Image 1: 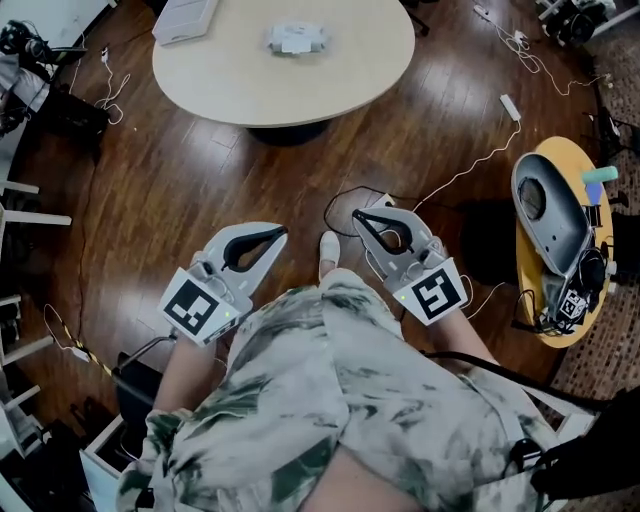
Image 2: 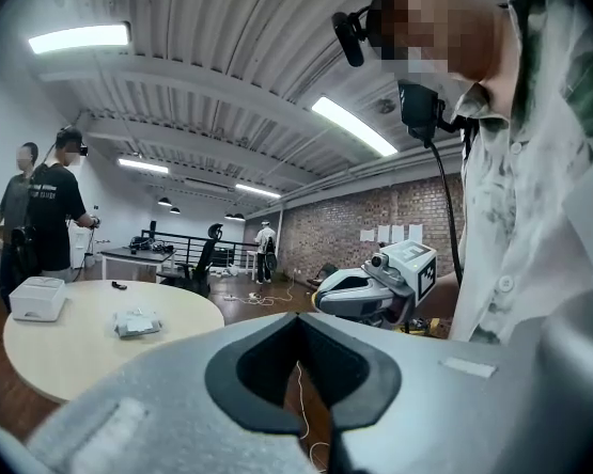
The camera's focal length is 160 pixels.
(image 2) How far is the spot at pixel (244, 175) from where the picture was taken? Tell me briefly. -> That's 4.55 m.
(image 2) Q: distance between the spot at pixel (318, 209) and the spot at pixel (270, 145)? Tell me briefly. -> roughly 2.03 m
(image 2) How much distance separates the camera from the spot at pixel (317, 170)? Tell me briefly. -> Somewhere near 3.81 m.
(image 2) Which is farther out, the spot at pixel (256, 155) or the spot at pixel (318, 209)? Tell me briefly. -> The spot at pixel (318, 209) is deeper.
